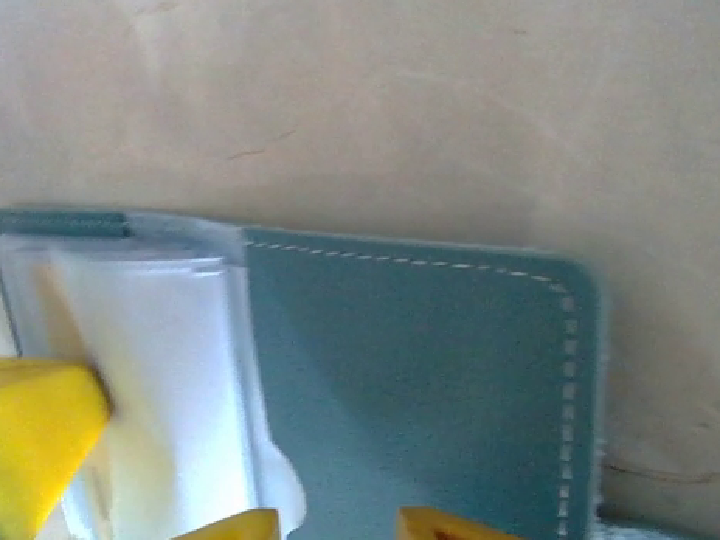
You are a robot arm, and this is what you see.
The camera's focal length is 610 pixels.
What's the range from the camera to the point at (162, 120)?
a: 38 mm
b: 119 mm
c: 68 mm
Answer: b
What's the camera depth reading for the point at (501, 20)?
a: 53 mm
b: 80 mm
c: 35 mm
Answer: b
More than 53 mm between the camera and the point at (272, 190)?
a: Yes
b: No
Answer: a
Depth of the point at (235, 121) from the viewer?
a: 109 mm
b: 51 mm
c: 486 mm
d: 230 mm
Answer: a
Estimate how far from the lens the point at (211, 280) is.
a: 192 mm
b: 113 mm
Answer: b
